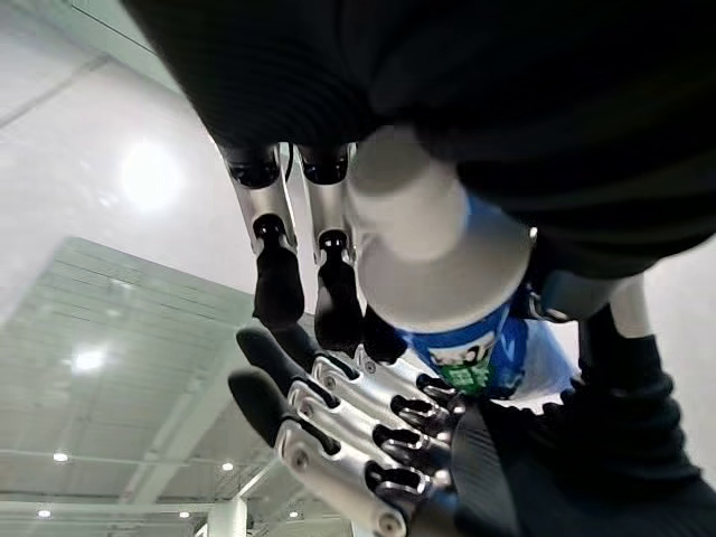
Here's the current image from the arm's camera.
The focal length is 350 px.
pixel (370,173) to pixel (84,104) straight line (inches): 48
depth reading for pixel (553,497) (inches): 5
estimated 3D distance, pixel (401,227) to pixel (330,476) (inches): 5
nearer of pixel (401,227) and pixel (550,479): pixel (401,227)
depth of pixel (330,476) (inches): 6
